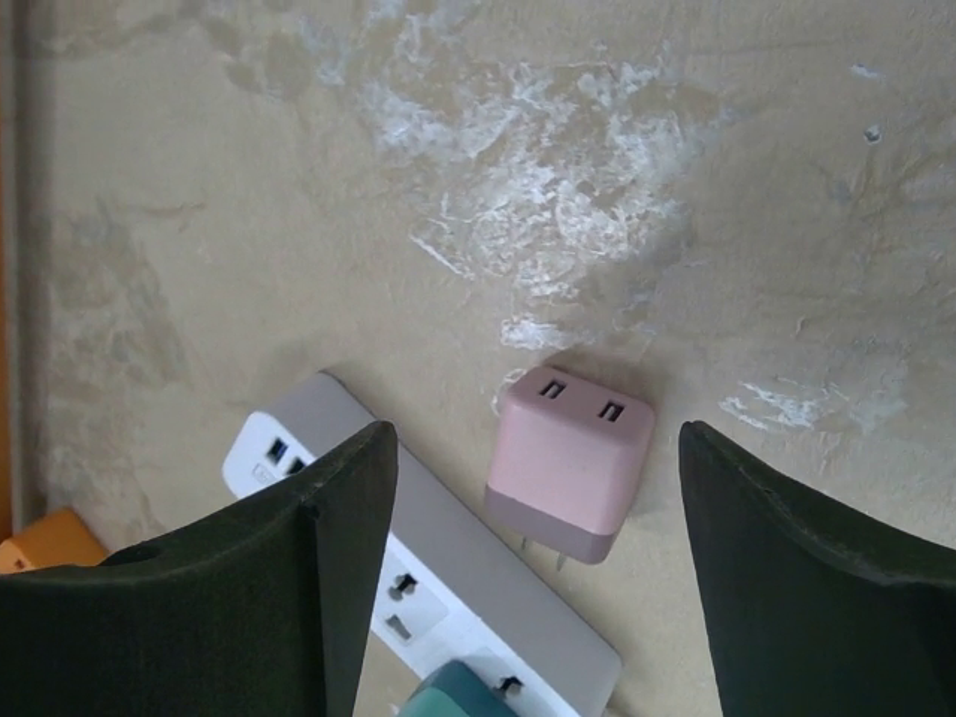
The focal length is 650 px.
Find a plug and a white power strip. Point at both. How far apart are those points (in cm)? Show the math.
Plug: at (574, 429), depth ~ 17.3 cm
White power strip: at (469, 608), depth ~ 21.1 cm
Difference in the image plane ~ 7.0 cm
Depth difference = 21.1 - 17.3 = 3.8 cm
Straight-line distance = sqrt(difference in the image plane**2 + depth difference**2) = sqrt(7.0**2 + 3.8**2) = 8.0 cm
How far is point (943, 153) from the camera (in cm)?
13.9
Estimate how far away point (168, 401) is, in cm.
28.6
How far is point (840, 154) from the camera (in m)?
0.147
